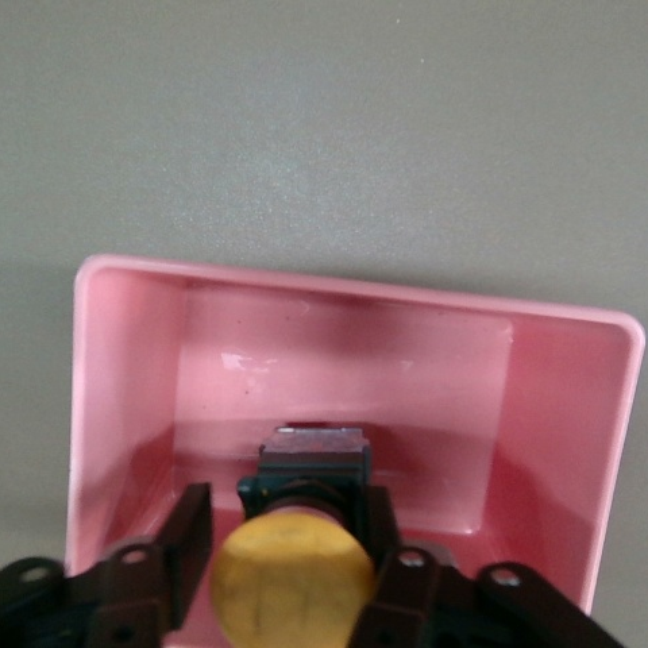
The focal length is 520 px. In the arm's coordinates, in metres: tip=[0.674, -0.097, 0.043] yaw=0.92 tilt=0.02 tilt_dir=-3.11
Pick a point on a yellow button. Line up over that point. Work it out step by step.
Yellow button: at (294, 578)
Spot straight below the gripper: (290, 516)
Error right in the image: about 0.005 m
Error up in the image: about 0.010 m (measured parallel to the ground, though from here the point appears below the landing spot)
Image right, in the arm's axes = (cos(yaw), sin(yaw)) = (cos(0.92), sin(0.92)) = (0.606, 0.796)
Image up, in the arm's axes = (-sin(yaw), cos(yaw)) = (-0.796, 0.606)
Move = error right * image right + error up * image up = 0.005 * (0.606, 0.796) + 0.010 * (-0.796, 0.606) = (-0.005, 0.010) m
Target = tip + move = (0.674, -0.097) + (-0.005, 0.010) = (0.669, -0.087) m
Distance to move = sqrt((-0.005)^2 + 0.010^2) = 0.011 m
Lined up to begin with (within 0.02 m)? 0.011 < 0.02, so yes
